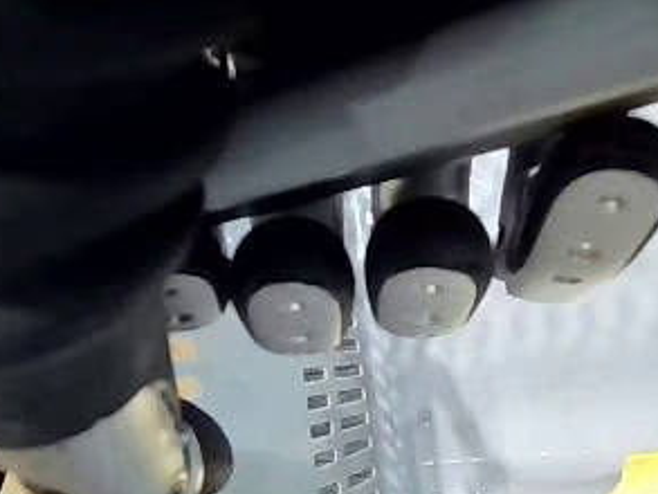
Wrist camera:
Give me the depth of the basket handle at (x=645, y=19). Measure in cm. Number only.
6.5
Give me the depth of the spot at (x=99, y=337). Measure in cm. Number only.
6.3
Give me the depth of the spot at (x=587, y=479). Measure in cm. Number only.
33.1
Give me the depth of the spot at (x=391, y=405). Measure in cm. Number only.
35.7
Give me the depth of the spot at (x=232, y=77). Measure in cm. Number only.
7.2
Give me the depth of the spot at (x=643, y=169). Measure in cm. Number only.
7.9
